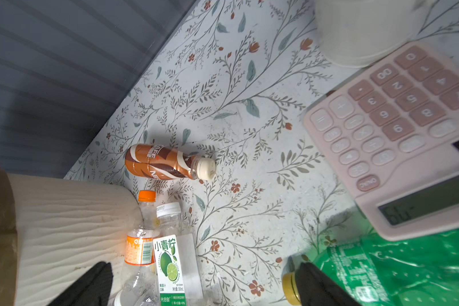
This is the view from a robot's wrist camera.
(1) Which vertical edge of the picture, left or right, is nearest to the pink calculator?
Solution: right
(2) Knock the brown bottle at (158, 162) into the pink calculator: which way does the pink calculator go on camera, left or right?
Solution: right
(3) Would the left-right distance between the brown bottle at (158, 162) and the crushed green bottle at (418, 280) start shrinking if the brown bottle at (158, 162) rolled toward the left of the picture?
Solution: no
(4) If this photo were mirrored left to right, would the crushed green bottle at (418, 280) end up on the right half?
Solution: no
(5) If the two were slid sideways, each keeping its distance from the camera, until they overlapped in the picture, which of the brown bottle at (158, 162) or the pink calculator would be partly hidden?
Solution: the brown bottle
